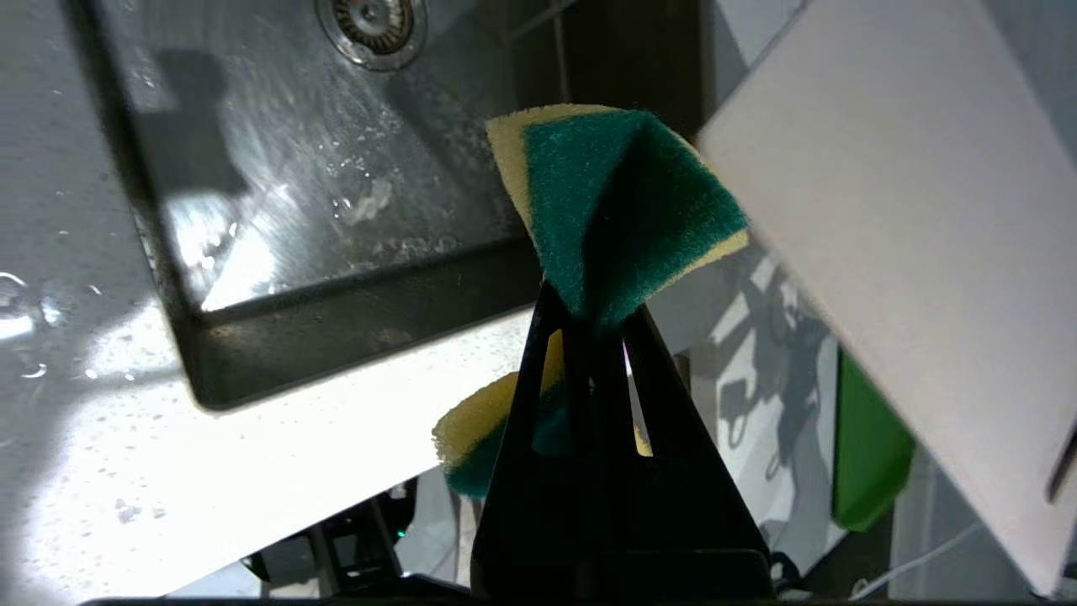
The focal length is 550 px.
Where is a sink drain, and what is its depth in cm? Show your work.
Pixel: (375, 28)
Edge pixels: (328, 35), (424, 35)
Span in the image = 424 − 328 = 96 px
Physical span ≈ 10.2 cm
Depth = focal length × physical span ÷ span in the image = 550 × 10.2 ÷ 96 = 58.4 cm
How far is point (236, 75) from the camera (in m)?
0.503
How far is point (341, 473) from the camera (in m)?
0.377
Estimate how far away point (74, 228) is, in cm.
27.9
